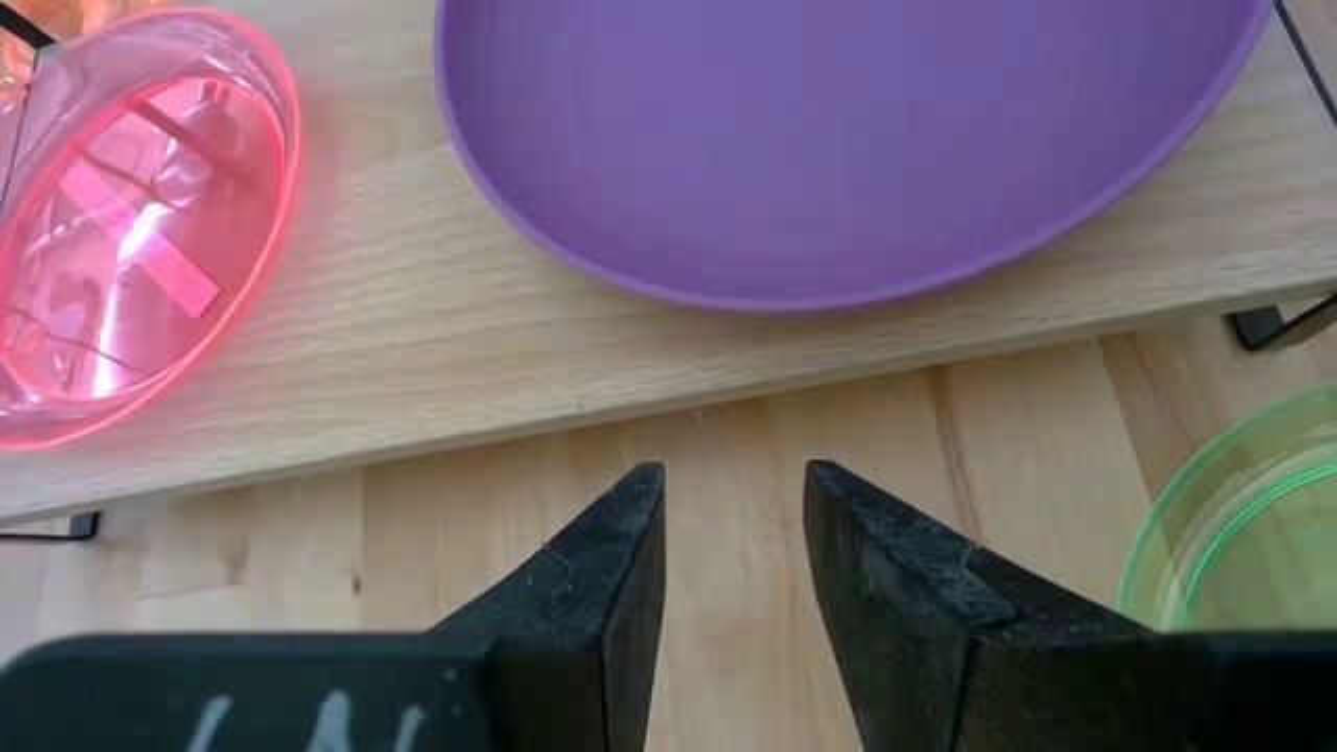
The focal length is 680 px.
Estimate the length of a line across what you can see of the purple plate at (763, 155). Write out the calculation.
Real size: about 15.2 cm
Opposite edges: (460, 155), (1166, 155)
Size in the image = 1166 - 460 = 706 px
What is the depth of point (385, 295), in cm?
20.2
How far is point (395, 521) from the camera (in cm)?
22.4
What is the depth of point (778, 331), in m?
0.166
